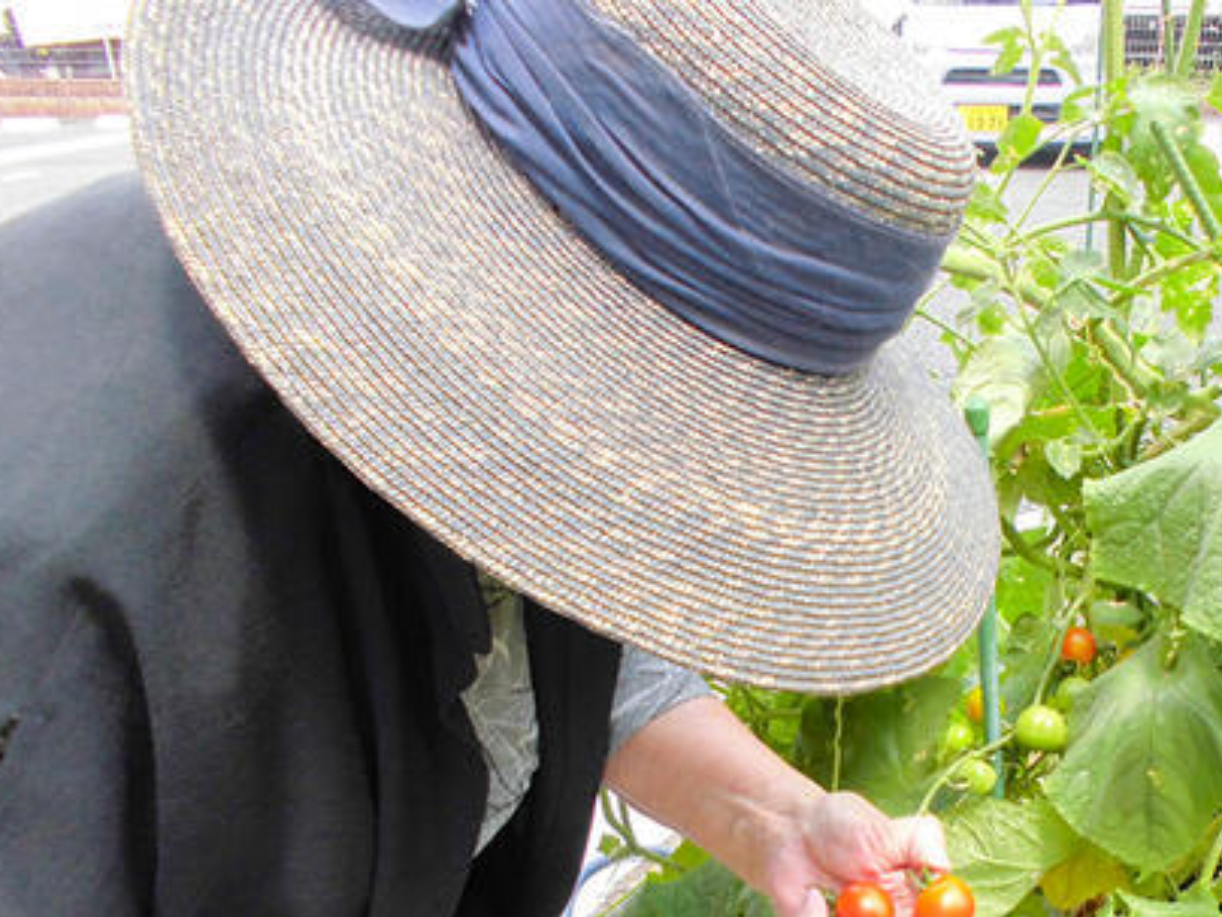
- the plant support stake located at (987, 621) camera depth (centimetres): 105.5
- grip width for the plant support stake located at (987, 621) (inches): 0.4
